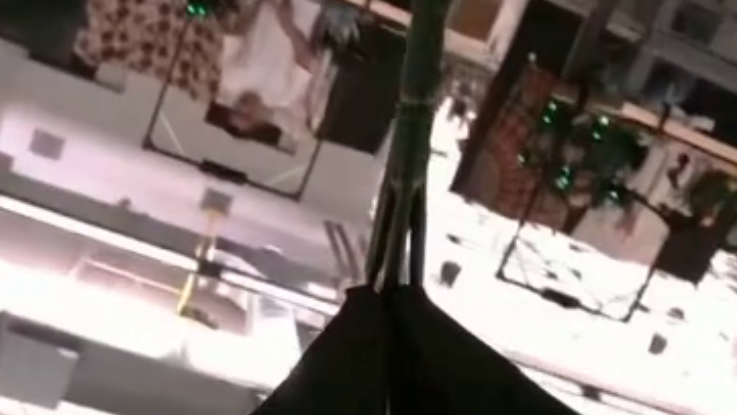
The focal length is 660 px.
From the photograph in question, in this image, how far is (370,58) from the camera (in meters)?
3.297

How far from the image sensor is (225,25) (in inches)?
123.35

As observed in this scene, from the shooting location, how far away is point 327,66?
3.314 metres

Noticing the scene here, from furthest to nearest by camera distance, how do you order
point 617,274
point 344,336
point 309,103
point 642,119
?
point 617,274
point 309,103
point 642,119
point 344,336

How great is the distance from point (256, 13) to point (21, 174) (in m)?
1.685

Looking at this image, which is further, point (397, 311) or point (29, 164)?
point (29, 164)

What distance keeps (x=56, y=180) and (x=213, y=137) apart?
967 millimetres

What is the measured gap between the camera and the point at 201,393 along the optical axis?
3.117m

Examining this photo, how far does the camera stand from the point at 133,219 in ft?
12.377

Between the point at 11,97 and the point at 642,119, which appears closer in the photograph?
the point at 642,119

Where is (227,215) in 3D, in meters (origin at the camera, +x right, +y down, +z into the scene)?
(-0.831, 0.047, 3.835)

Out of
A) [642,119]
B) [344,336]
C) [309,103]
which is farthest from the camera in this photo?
[309,103]

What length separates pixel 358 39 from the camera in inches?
126.94

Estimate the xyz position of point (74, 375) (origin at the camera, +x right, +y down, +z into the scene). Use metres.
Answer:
(-1.310, 0.744, 2.867)

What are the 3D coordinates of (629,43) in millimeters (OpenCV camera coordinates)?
(1196, -753, 3095)

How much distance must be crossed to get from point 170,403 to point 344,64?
6.057ft

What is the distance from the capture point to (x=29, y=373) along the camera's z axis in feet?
9.087

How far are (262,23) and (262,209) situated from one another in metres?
1.134

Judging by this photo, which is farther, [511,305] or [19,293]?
[511,305]

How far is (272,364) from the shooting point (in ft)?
11.488

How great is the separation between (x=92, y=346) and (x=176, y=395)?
458 millimetres

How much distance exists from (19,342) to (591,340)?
3.447 meters

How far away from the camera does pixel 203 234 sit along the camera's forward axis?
12.696 ft
